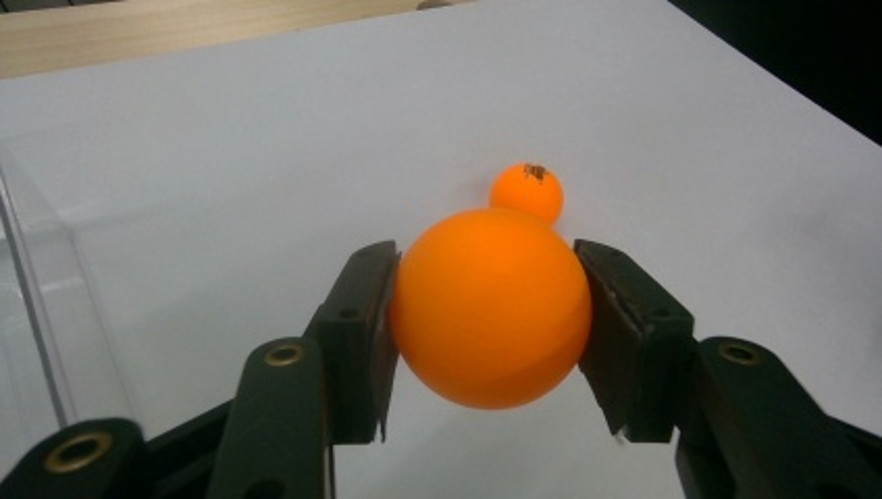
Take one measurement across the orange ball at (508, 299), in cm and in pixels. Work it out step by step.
True size: about 3.6 cm
Endpoints: (401, 353), (578, 264)
Apparent size = sqrt((578 - 401)^2 + (353 - 264)^2) = 198 px
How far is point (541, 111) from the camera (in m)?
0.331
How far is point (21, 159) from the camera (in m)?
0.220
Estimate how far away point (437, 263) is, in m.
0.072
